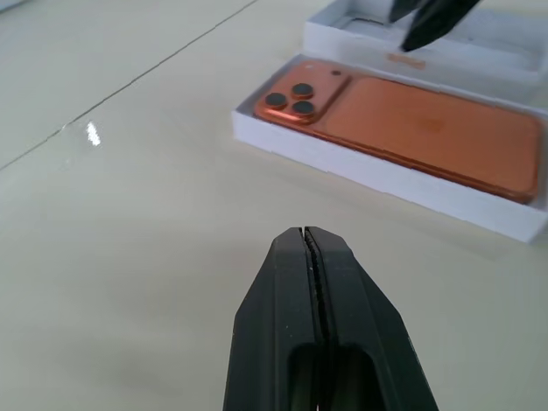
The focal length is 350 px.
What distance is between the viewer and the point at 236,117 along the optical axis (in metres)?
0.218

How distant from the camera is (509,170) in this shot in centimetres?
17.4

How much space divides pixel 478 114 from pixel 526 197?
0.066 meters

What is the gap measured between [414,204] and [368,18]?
0.230 m

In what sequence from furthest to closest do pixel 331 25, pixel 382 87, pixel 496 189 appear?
pixel 331 25, pixel 382 87, pixel 496 189

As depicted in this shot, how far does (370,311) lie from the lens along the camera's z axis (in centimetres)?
6.4

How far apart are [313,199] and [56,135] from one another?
0.609 ft

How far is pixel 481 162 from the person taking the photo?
0.178 m

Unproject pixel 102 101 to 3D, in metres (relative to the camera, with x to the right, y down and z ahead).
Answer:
(-0.132, -0.080, 0.266)

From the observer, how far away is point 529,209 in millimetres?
160

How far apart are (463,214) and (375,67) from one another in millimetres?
156

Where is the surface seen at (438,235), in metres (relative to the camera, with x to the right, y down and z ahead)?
(0.083, 0.015, 0.176)

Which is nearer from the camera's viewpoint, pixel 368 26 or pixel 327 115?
pixel 327 115

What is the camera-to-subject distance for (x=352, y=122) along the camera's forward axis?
7.95 inches

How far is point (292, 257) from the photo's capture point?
0.076 meters

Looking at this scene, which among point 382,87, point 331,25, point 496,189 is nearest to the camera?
point 496,189

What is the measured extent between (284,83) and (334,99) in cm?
3.6

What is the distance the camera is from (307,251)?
8.0 cm

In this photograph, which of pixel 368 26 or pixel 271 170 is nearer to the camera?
pixel 271 170

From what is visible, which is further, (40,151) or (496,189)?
(40,151)

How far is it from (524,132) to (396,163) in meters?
0.079

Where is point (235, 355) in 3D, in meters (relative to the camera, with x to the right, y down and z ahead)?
(-0.007, 0.026, 0.060)

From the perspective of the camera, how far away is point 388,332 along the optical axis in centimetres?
6.1
